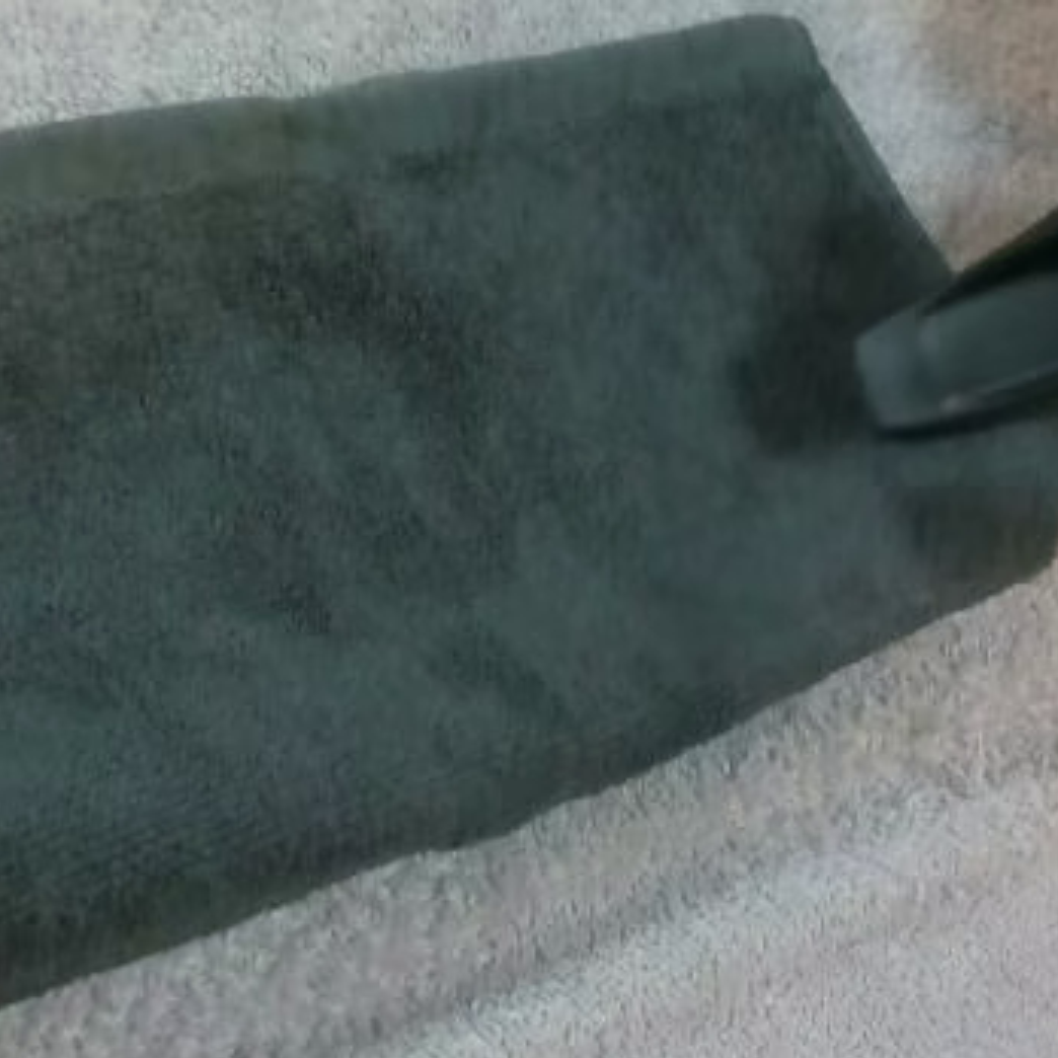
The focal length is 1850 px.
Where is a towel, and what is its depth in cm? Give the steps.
Pixel: (244, 518)
Edge pixels: (163, 112), (425, 848)
Size in pixels = √((425 - 163)² + (848 - 112)²) = 781 px
Actual size ≈ 13.8 cm
Distance from the camera = focal length · actual size / size in pixels = 1850 · 13.8 / 781 = 32.7 cm
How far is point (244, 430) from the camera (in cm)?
31.8
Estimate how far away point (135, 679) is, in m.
0.295
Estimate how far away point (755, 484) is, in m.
0.372
